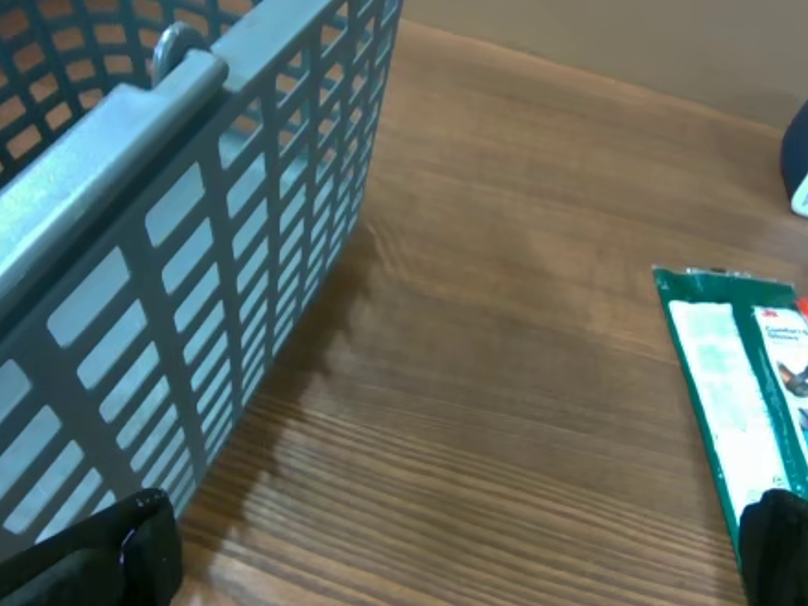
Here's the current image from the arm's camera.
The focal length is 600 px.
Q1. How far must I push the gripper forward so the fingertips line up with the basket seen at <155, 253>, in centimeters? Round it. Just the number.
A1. 9

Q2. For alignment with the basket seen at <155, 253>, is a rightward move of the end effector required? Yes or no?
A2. no

